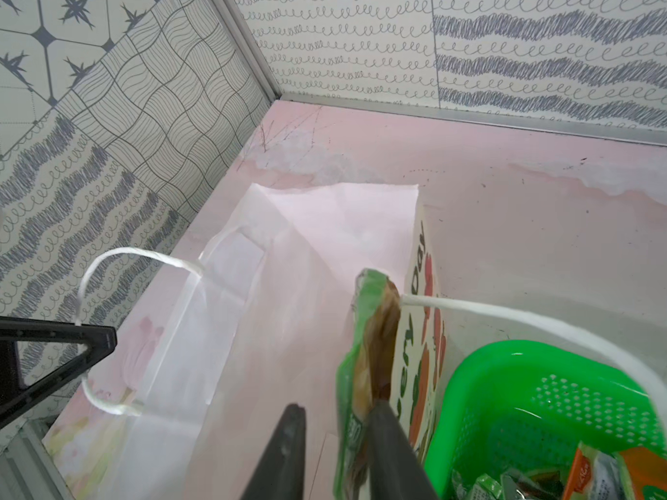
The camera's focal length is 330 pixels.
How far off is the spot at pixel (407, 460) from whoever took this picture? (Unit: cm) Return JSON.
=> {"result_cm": 7}
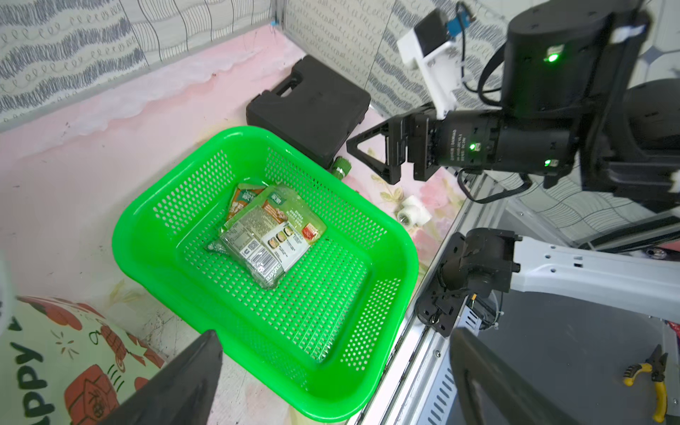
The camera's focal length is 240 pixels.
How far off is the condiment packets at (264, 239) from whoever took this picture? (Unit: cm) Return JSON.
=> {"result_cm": 39}
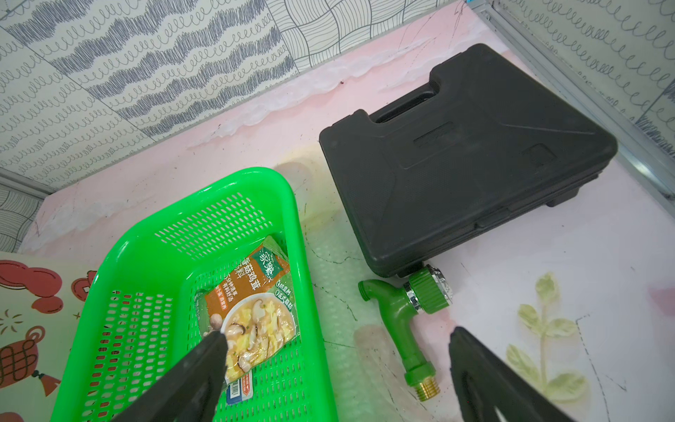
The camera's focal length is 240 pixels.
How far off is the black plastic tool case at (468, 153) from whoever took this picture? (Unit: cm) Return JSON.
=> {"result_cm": 23}
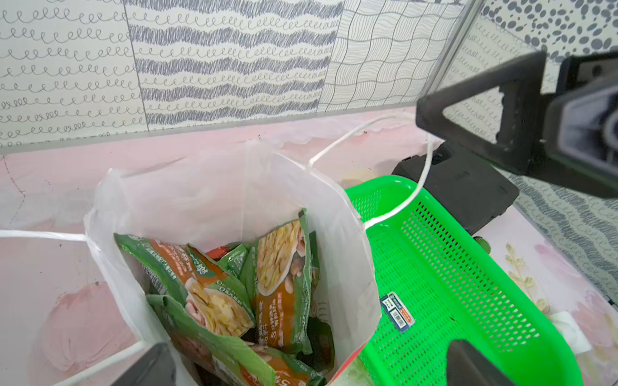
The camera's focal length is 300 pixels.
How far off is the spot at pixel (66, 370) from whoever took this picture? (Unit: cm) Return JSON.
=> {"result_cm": 37}
